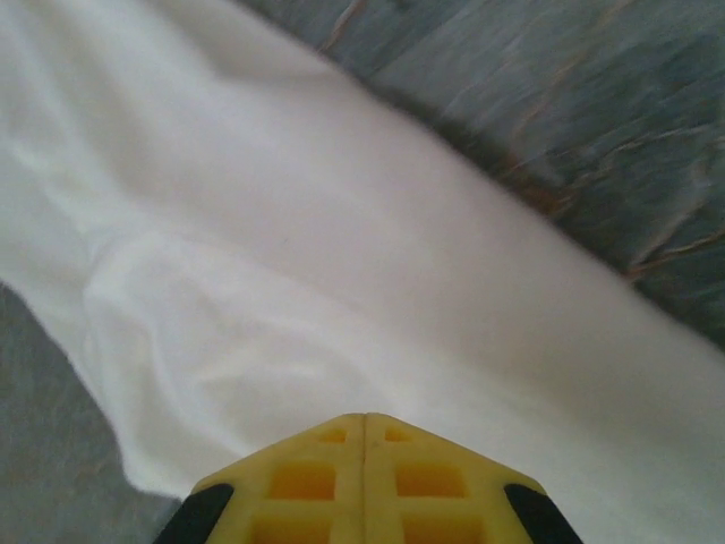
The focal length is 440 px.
closer to viewer the spot at pixel (x=691, y=156) vs the spot at pixel (x=6, y=278): the spot at pixel (x=691, y=156)
the spot at pixel (x=412, y=400) distance from lens: 14.4 centimeters
distance camera to the spot at pixel (x=322, y=357): 15.7 centimeters
the spot at pixel (x=210, y=85) depth (from camera): 14.6 centimeters
depth of the spot at pixel (x=100, y=288): 19.2 centimeters
camera range to the spot at pixel (x=246, y=401): 17.5 centimeters
3D distance between the spot at pixel (x=412, y=400) and the spot at pixel (x=691, y=156): 10.0 centimeters
